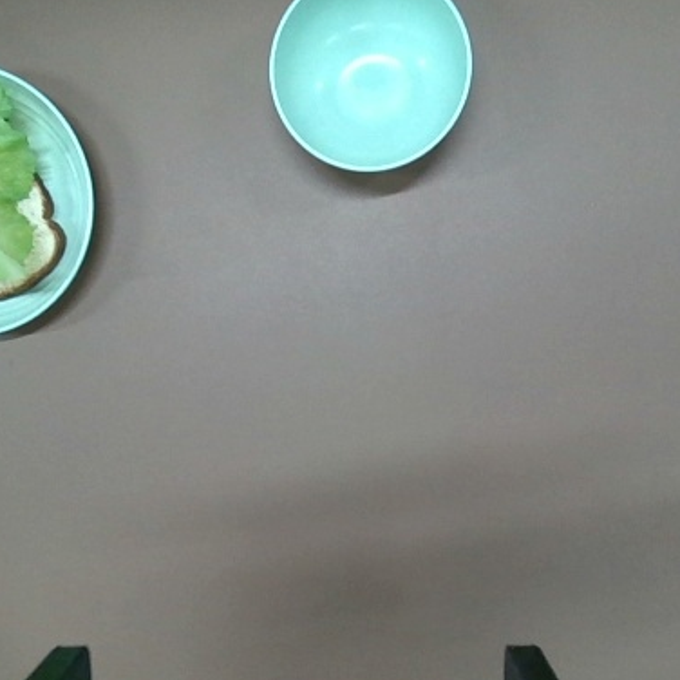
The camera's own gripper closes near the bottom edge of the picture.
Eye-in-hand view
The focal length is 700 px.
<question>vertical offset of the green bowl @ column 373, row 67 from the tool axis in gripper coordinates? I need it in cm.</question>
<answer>Up: 26.7 centimetres.</answer>
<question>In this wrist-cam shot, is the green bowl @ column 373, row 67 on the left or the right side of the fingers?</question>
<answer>Right.</answer>
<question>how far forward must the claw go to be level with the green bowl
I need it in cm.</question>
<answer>Approx. 35.9 centimetres.</answer>
